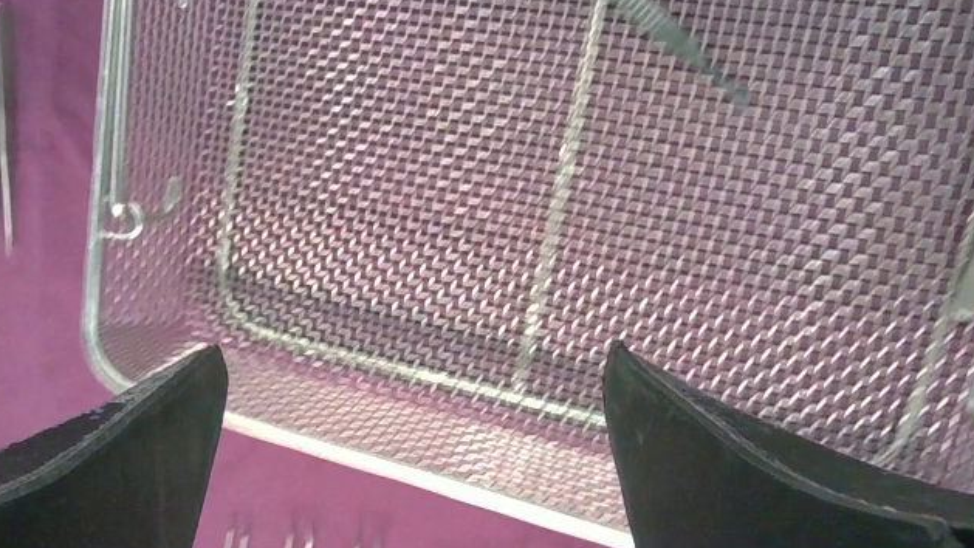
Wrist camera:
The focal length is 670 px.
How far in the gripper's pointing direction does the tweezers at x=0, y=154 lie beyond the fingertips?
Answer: 20.5cm
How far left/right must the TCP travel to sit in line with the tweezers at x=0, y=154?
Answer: Left by 22.7cm
